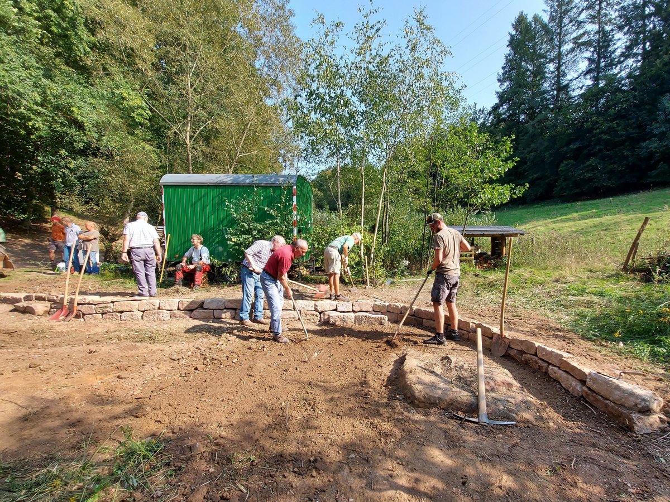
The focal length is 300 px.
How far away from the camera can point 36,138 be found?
11.9 meters

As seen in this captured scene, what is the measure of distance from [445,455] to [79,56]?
17304mm

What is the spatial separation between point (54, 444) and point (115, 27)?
47.7ft

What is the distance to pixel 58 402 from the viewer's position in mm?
2830

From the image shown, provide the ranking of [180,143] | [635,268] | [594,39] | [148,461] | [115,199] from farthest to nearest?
[594,39], [180,143], [115,199], [635,268], [148,461]

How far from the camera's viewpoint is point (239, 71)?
42.5ft

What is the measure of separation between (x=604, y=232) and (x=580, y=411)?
12.7 m

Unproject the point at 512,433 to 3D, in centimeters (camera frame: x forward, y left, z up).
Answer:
(247, -145, -149)

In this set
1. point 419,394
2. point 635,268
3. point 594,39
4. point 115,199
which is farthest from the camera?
point 594,39

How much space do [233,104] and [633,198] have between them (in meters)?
23.4

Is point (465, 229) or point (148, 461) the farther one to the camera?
point (465, 229)

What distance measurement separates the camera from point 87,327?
16.2 ft

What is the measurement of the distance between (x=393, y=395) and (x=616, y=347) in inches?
116

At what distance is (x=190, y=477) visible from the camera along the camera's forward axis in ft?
6.67

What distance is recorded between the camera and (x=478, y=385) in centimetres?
285

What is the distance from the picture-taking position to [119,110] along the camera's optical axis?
11.9 m

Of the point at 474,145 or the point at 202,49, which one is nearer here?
the point at 474,145

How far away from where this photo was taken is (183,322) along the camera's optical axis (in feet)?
17.1

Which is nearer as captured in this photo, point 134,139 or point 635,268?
point 635,268

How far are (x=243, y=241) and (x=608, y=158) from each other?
95.7ft

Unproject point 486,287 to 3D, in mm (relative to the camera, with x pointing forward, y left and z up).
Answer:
(6867, -3426, -830)

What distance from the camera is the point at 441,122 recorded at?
26.7 feet

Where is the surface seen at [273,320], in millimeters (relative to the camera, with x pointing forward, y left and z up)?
(4480, 905, -1029)
